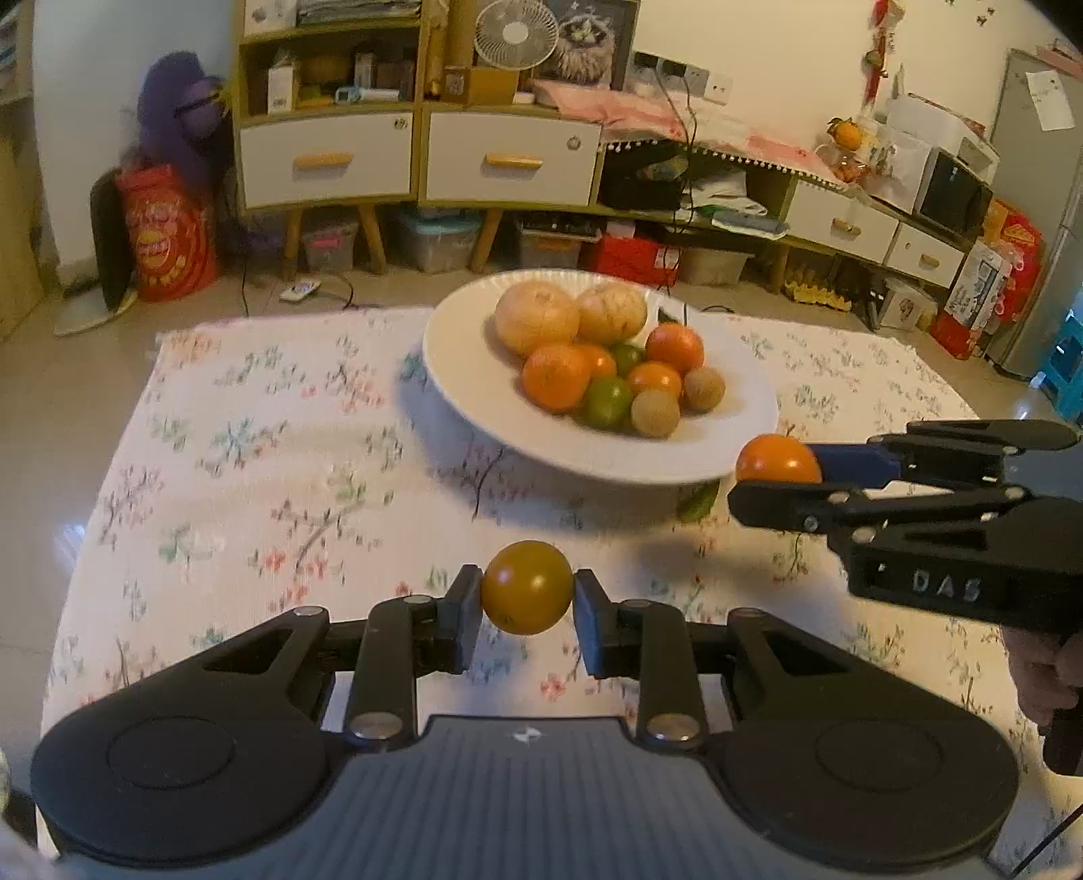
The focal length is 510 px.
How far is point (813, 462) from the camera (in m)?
0.178
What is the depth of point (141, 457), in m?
0.232
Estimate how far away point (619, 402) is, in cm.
27.9
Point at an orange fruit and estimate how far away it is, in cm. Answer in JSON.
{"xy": [558, 371], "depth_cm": 27.2}
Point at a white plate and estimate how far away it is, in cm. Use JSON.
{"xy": [475, 374], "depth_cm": 28.0}
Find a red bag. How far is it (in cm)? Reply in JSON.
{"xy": [170, 236], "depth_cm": 87.0}
